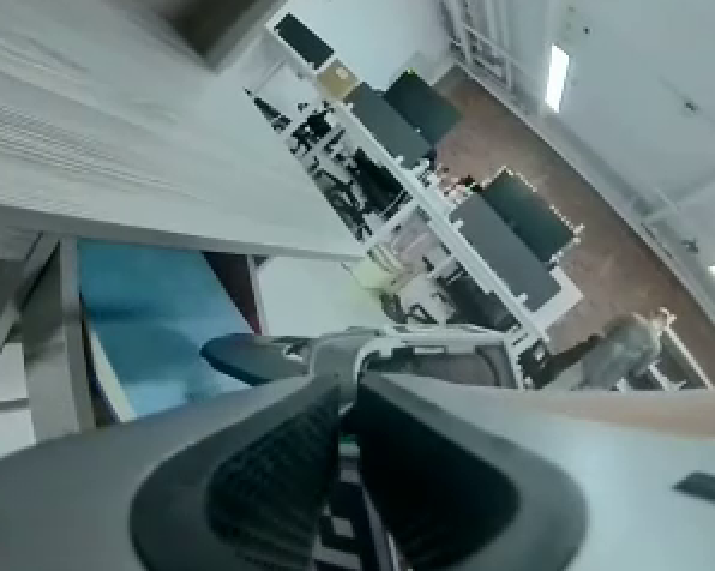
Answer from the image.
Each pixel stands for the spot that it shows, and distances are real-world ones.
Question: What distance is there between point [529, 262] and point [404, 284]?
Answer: 1.05 metres

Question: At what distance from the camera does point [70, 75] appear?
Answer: 0.15 metres

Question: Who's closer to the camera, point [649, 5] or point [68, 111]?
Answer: Point [68, 111]

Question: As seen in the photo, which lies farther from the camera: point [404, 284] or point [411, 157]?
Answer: Point [404, 284]

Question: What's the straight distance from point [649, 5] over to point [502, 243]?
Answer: 2.05 metres

